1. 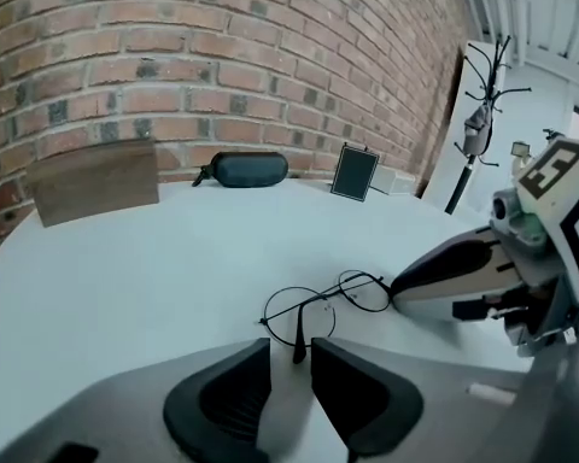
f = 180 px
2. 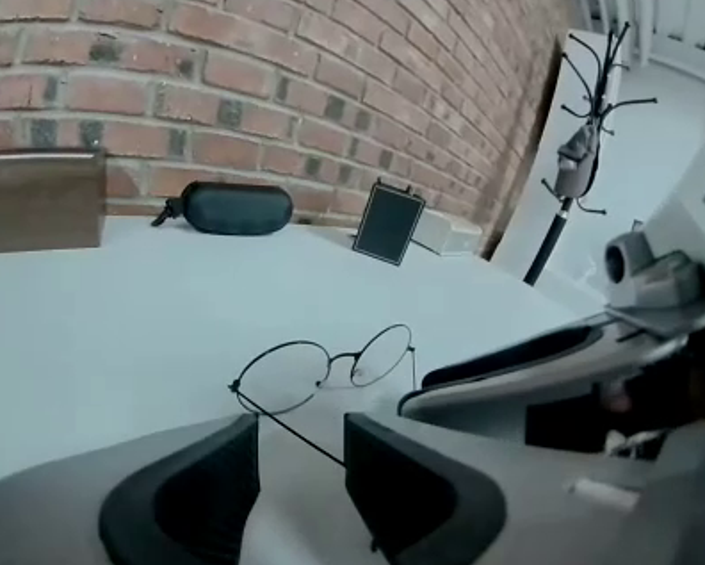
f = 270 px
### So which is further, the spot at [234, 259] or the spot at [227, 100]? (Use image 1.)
spot at [227, 100]

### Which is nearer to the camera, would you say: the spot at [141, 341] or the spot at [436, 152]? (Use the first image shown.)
spot at [141, 341]

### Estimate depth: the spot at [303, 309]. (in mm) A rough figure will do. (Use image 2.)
254

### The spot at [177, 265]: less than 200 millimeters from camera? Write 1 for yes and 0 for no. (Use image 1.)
1

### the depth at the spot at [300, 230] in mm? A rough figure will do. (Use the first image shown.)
258

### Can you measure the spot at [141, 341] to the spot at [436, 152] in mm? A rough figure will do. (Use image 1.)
1739

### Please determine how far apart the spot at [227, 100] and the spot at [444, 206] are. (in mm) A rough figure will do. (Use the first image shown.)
1394

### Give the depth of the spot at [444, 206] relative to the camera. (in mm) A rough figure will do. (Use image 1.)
1043

